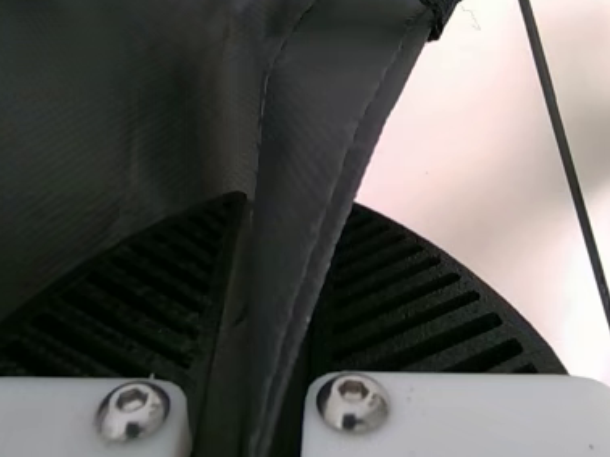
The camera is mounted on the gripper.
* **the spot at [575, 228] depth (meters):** 0.555
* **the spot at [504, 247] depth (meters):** 0.491
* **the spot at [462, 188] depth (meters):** 0.468
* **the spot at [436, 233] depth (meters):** 0.448
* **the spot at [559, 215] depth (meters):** 0.541
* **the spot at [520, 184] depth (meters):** 0.510
